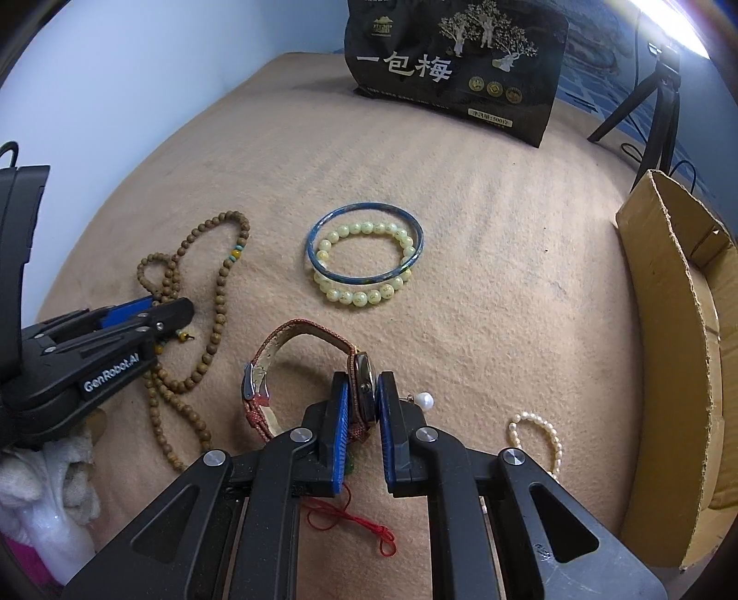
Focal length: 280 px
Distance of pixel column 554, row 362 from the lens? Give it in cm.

About 12.2 cm from the camera.

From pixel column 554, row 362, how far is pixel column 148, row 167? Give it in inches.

About 18.1 in, straight-line.

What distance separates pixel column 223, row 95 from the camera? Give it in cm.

34.4 cm.

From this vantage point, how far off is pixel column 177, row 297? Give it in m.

Roughly 0.164 m from the viewpoint.

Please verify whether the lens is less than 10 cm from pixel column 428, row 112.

no

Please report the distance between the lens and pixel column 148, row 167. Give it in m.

0.262 m or so.

